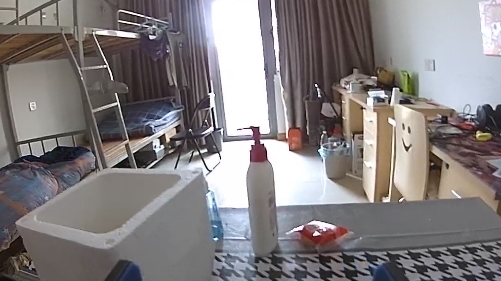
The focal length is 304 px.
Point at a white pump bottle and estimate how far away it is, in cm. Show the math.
Position in the image: (262, 198)
Edge pixels: (256, 128), (265, 256)
Size in pixels = √((265 - 256)² + (256 - 128)²) = 128 px
Physical size ≈ 19.3 cm
Distance from the camera = focal length × physical size / size in pixels = 304 × 19.3 / 128 = 45.8 cm
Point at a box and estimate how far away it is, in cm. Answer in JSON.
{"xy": [117, 248], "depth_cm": 22.1}
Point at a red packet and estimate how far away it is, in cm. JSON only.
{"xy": [320, 233], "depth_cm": 46.3}
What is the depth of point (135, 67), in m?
3.756
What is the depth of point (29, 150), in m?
2.192
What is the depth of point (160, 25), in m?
3.024
